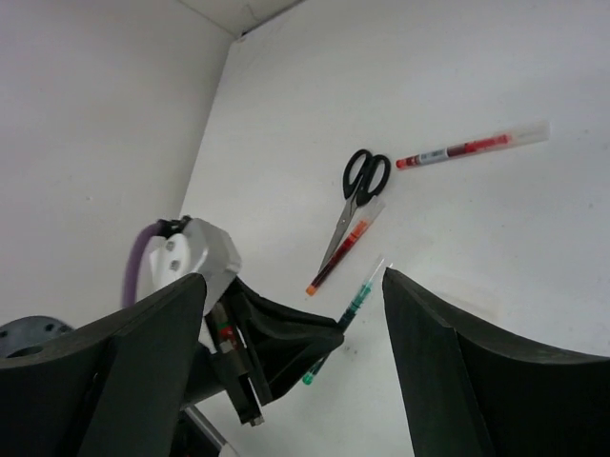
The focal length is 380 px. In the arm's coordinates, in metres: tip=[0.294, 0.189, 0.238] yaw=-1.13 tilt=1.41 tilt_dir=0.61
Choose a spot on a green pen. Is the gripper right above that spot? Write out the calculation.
Green pen: pixel (365, 289)
Where the gripper would land: (511, 342)
Offset right in the picture ≈ -0.127 m
Offset up in the picture ≈ 0.071 m
Picture right, in the arm's axes = (cos(yaw), sin(yaw)) = (cos(-1.13), sin(-1.13)) = (0.427, -0.904)
Picture up, in the arm's axes = (-sin(yaw), cos(yaw)) = (0.904, 0.427)
Move = offset right × picture right + offset up × picture up = -0.127 × (0.427, -0.904) + 0.071 × (0.904, 0.427) = (0.010, 0.145) m
Target = tip + move = (0.294, 0.189) + (0.010, 0.145) = (0.304, 0.334) m
Distance to move = √(0.010² + 0.145²) = 0.145 m
Lined up (within 0.02 m)? 0.145 ≥ 0.02, so no
